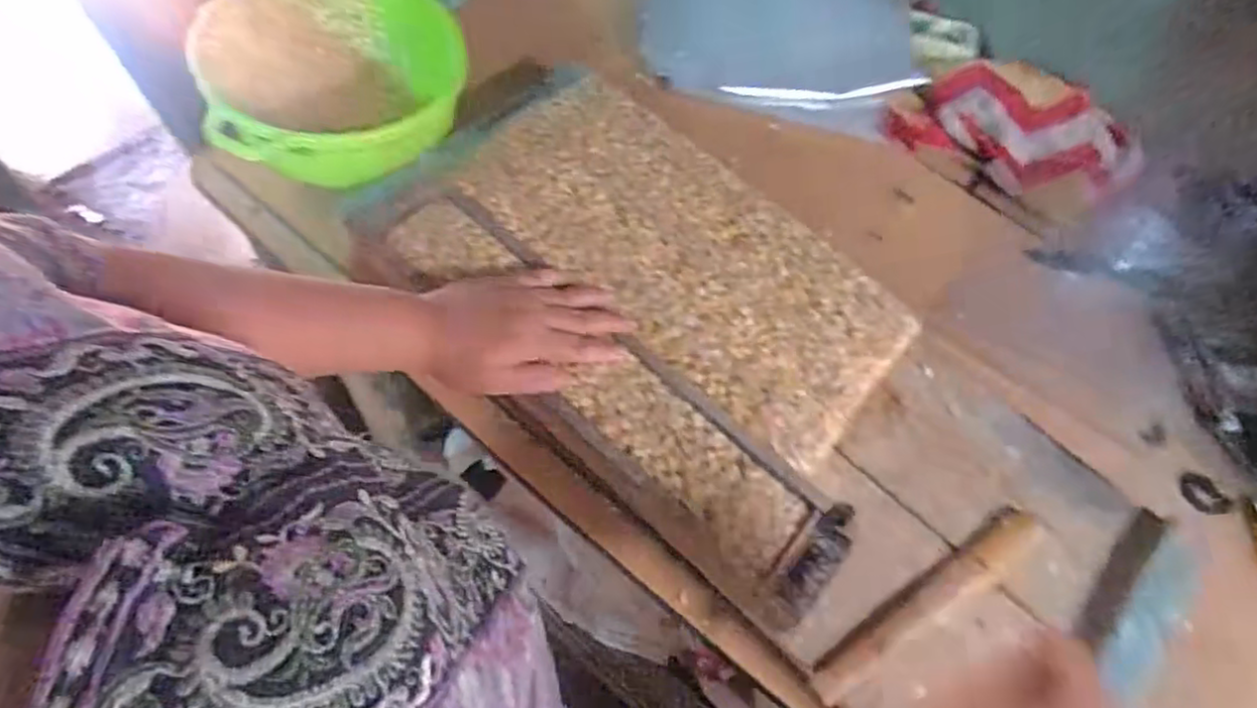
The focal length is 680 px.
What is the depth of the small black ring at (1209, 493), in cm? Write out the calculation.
Opposite edges: (1182, 473), (1227, 513)
Physical size ~ 5.2 cm
Size in pixels = sqrt((1227 - 1182)**2 + (513 - 473)**2) = 60 px
Distance = focal length * physical size / size in pixels = 680 * 5.2 / 60 = 58.9 cm
